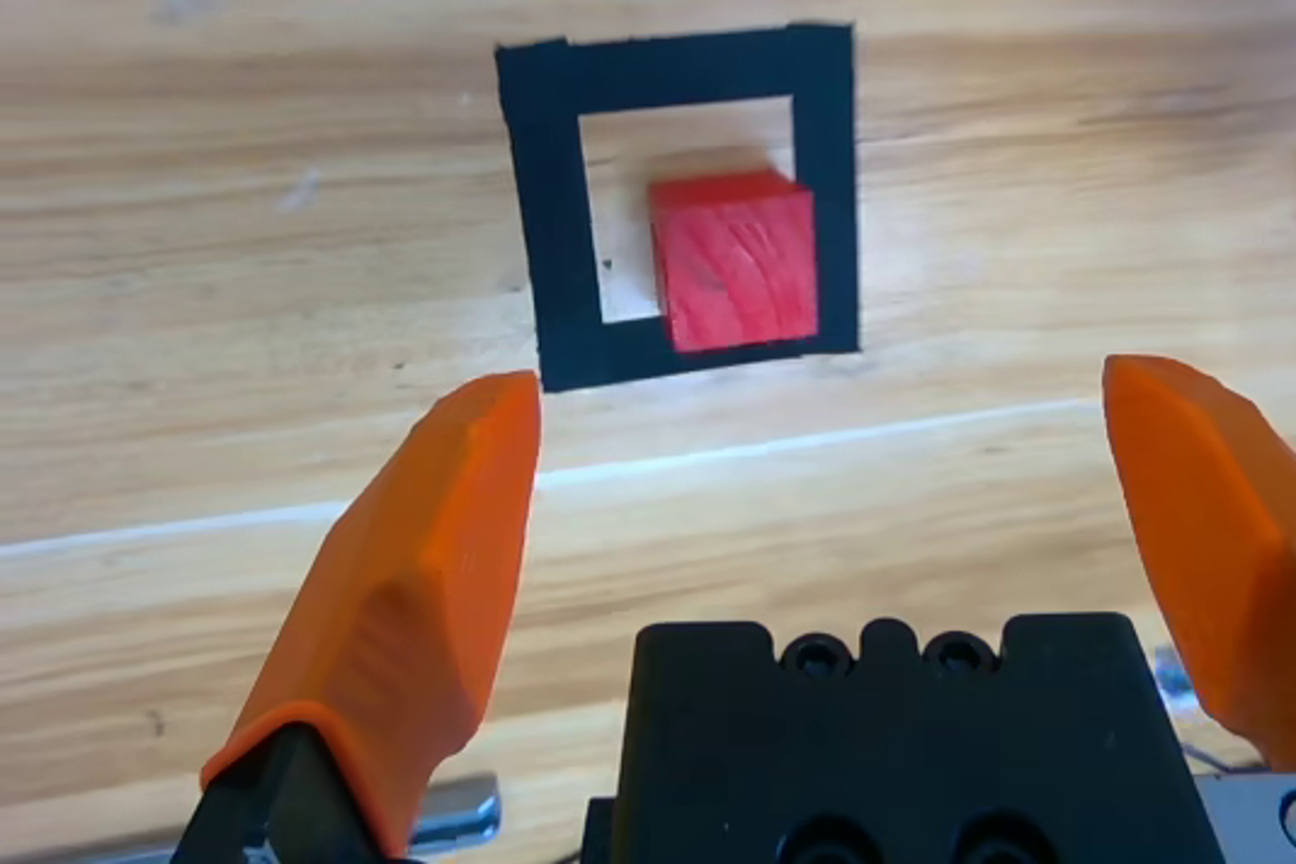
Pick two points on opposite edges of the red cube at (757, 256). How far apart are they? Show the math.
True size ≈ 4.3 cm
Edge pixels: (655, 269), (814, 249)
Size in the image = √((814 - 655)² + (269 - 249)²) = 160 px
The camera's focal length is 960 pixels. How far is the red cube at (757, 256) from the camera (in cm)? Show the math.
Depth = focal length × true size / size in the image = 960 × 4.3 / 160 = 25.8 cm
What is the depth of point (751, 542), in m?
0.327
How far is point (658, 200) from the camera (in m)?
0.268
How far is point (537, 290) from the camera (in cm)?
28.6
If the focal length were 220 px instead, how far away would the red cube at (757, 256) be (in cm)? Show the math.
Depth = focal length × true size / size in the image = 220 × 4.3 / 160 = 5.9 cm
